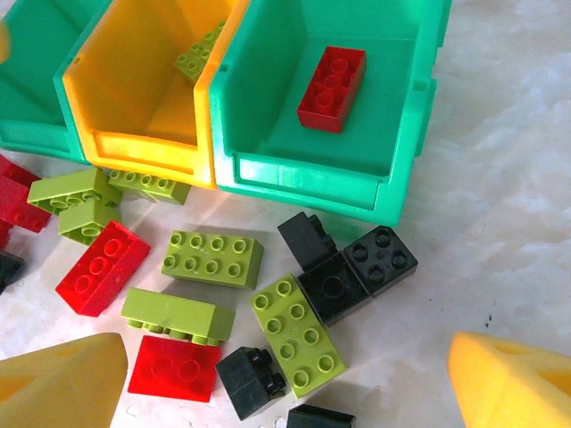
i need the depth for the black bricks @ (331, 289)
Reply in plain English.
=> That's 8.0 inches.
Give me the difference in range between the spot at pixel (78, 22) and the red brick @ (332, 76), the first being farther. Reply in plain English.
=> Roughly 4.1 inches.
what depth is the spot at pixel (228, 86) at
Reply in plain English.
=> 8.1 inches or so.
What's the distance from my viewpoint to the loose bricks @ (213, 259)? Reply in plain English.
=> Estimated at 9.2 inches.
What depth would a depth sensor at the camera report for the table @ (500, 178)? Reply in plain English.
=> Estimated at 8.9 inches.
